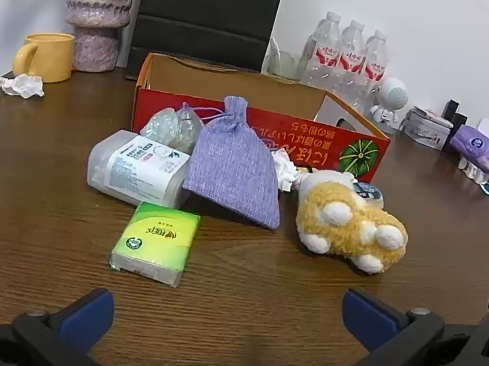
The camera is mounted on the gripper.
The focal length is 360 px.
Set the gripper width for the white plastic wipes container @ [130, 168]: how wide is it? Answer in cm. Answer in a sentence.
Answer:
The real width of the white plastic wipes container @ [130, 168] is roughly 8.4 cm.
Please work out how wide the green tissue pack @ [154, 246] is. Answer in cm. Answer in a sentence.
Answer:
A grasp on the green tissue pack @ [154, 246] requires a jaw opening of about 4.8 cm.
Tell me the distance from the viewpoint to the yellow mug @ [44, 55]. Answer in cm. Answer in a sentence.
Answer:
From the viewpoint of this photo, the yellow mug @ [44, 55] is 51.0 cm away.
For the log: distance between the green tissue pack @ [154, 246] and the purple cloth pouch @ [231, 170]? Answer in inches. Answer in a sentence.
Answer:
A string stretched from the green tissue pack @ [154, 246] to the purple cloth pouch @ [231, 170] would measure 4.3 in.
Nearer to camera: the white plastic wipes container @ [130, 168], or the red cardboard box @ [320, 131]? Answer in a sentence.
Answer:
Comparing the white plastic wipes container @ [130, 168] with the red cardboard box @ [320, 131], the nearer to the camera is the white plastic wipes container.
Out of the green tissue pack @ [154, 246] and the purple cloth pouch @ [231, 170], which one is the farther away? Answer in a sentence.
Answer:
Between the green tissue pack @ [154, 246] and the purple cloth pouch @ [231, 170], the one lying at greater depth is the purple cloth pouch.
